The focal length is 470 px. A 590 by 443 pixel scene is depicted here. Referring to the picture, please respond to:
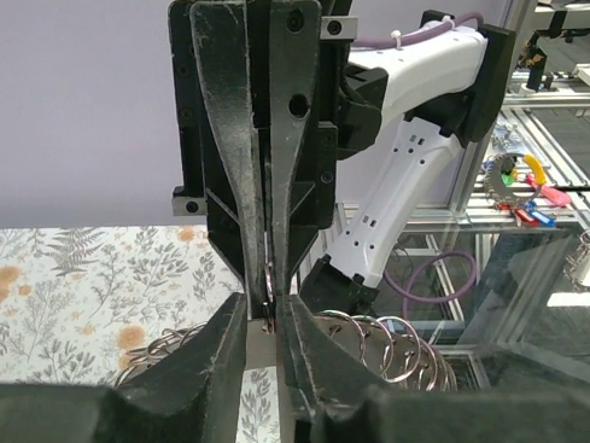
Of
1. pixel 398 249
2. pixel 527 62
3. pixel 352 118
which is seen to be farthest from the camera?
pixel 527 62

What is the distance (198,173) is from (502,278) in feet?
2.21

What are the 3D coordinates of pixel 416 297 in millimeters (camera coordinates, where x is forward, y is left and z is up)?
(719, -184, -116)

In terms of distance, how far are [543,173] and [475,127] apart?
19.83 inches

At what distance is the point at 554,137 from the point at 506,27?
65.8 cm

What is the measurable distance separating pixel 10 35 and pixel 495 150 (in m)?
0.93

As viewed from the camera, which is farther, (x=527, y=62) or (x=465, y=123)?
(x=527, y=62)

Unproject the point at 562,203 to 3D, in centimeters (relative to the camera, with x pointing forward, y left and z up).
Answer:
(90.4, -50.1, 3.3)

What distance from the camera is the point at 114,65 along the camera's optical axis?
0.70 metres

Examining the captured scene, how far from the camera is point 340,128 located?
1.046 feet

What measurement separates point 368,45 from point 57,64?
20.26 inches

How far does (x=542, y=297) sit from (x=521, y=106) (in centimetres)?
65.1

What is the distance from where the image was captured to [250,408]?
57.5 centimetres

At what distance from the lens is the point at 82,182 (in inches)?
32.53

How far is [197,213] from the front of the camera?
0.22 m

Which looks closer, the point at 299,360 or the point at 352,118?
the point at 299,360

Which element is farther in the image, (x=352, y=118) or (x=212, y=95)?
(x=352, y=118)

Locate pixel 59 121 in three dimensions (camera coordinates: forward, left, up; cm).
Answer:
(75.1, 38.5, 16.4)

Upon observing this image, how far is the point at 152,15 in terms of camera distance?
2.160 ft

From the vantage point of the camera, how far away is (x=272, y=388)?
23.49 inches

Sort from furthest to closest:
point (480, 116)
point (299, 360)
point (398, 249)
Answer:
point (398, 249), point (480, 116), point (299, 360)

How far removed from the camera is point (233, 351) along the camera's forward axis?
0.324 feet

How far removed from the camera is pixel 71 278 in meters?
0.73
